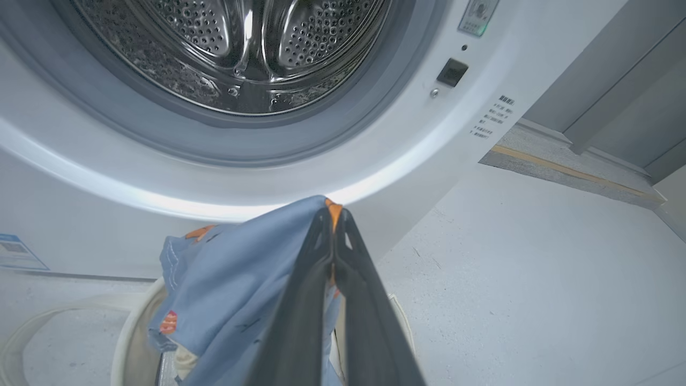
### Please tell me the depth of the washing machine located at x=374, y=177 as seen from the camera. A rough figure will do. Spell it out.
three hundred forty-six millimetres

### Please tell me the depth of the surface at x=599, y=323 as seen from the camera. A rough figure will do. Spell it out.
eight hundred fifteen millimetres

### Please tell me the depth of the surface at x=120, y=277 as seen from the camera. A rough figure will do. Spell it out.
four hundred sixty-four millimetres

### Please tell me the depth of the surface at x=523, y=193 as seen from the camera. A rough figure will do. Spell it out.
one thousand one hundred fifty-seven millimetres

### Please tell me the depth of the surface at x=160, y=160 as seen from the camera. A rough figure will do. Spell it out.
two hundred ninety-six millimetres

